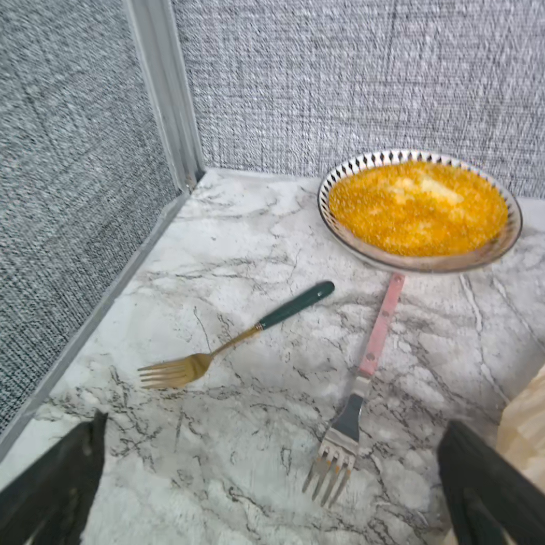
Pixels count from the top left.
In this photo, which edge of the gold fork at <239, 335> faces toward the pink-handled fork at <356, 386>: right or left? Right
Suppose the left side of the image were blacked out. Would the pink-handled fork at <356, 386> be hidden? No
